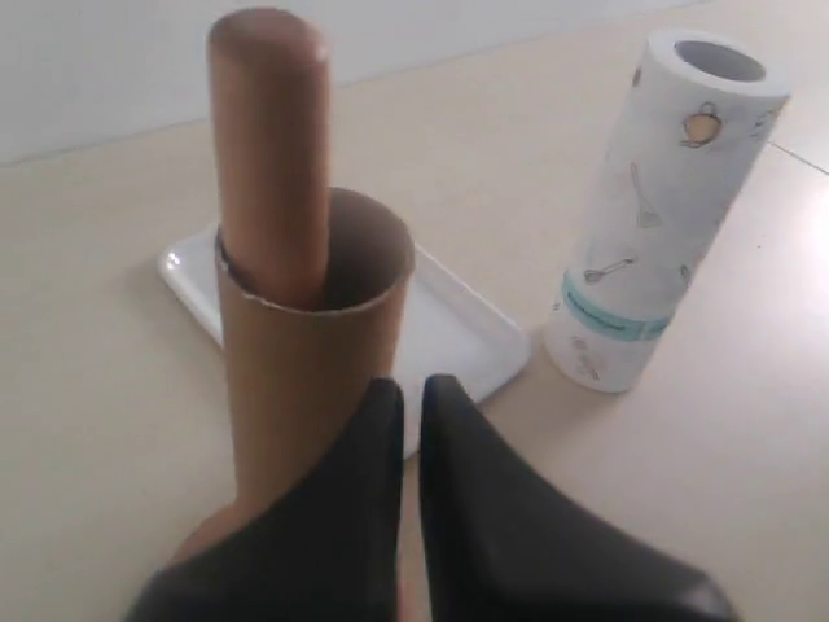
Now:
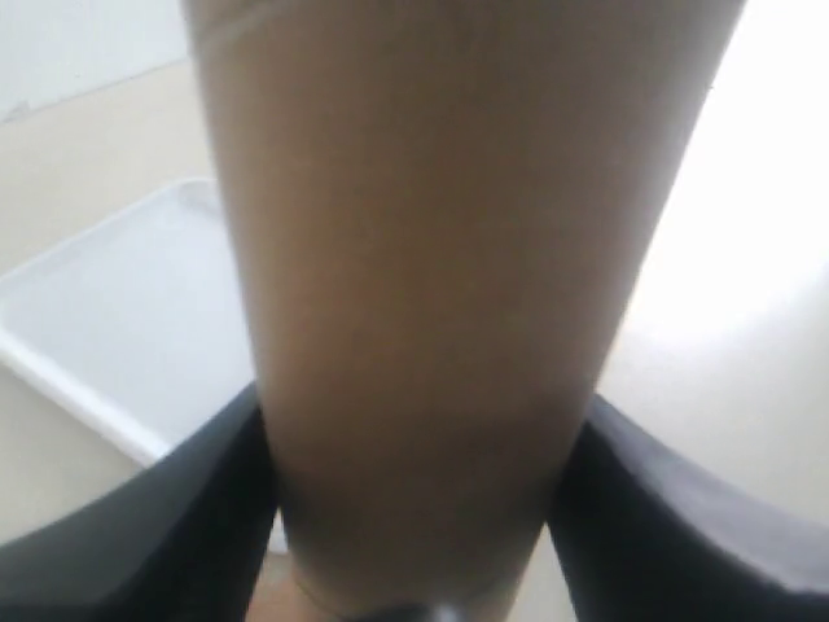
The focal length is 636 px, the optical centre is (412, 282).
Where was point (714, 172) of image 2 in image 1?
[808, 266]
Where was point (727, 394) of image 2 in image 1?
[735, 463]
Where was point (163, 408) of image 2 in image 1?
hidden
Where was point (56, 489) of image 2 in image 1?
[200, 392]
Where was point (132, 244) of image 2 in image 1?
hidden
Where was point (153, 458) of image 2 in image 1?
hidden
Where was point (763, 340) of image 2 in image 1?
[790, 427]
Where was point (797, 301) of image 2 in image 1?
out of view
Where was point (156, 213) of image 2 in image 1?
hidden
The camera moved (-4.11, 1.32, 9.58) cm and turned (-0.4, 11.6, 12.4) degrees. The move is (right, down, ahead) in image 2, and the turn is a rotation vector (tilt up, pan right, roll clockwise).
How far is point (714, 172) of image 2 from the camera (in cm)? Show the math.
Same point in image 1: (808, 266)
Lens distortion: small
With the camera's turn undone = (808, 266) rotated by (0.4, -11.6, -12.4) degrees = (637, 200)
Shift in x = 637 − 714 = -77 px
Pixels from centre = 637 − 412 = 225 px
Depth = (focal length × move right − pixels from centre × move ahead) ÷ shift = (636 × (-4.11) − 225 × 9.58) ÷ (-77) = (-2613.96 − 2155.5) ÷ (-77) = -4769.46 ÷ (-77) = 61.9 cm
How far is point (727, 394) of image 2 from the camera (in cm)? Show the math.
Same point in image 1: (735, 463)
Lens distortion: small
With the camera's turn undone = (735, 463) rotated by (0.4, -11.6, -12.4) degrees = (614, 390)
Shift in x = 614 − 727 = -113 px
Pixels from centre = 614 − 412 = 202 px
Depth = (focal length × move right − pixels from centre × move ahead) ÷ shift = (636 × (-4.11) − 202 × 9.58) ÷ (-113) = (-2613.96 − 1935.16) ÷ (-113) = -4549.12 ÷ (-113) = 40.3 cm
